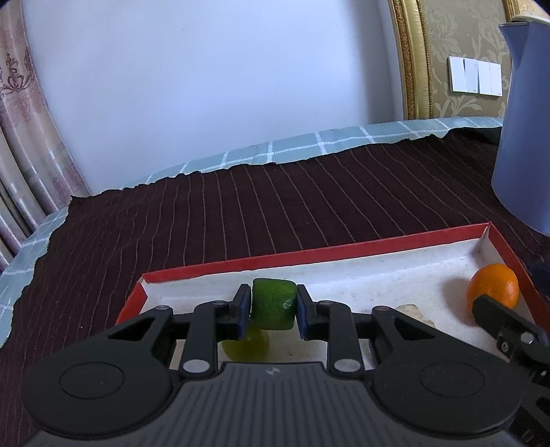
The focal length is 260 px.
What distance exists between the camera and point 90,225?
0.40m

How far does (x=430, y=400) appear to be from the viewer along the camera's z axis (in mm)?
40

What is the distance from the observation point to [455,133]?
33.5 cm

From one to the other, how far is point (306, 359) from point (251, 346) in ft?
0.13

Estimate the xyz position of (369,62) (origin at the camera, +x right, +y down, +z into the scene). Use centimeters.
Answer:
(24.9, -42.8, 52.8)

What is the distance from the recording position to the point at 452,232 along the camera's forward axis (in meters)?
0.17

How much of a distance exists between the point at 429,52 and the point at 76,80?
3.561 feet

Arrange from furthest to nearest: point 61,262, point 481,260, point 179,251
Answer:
point 61,262, point 179,251, point 481,260

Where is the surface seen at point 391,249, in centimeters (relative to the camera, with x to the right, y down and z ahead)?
(9.0, 1.5, 18.1)

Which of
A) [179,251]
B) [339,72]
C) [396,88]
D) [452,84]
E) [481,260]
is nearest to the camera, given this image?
[481,260]

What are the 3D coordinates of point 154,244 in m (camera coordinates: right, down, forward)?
(-0.150, 0.020, 0.303)

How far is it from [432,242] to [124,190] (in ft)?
1.79

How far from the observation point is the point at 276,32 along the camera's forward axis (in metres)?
0.51

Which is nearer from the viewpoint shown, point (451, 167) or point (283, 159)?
point (451, 167)

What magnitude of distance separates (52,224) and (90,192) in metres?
0.50

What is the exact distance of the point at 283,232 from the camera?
26.7cm

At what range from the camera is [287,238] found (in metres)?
0.26

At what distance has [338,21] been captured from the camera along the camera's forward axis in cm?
46.9

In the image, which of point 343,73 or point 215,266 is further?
point 343,73

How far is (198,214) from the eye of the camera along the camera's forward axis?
331 millimetres

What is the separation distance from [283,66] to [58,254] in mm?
672

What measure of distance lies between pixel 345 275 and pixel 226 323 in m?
0.12

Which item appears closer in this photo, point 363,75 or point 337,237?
point 337,237
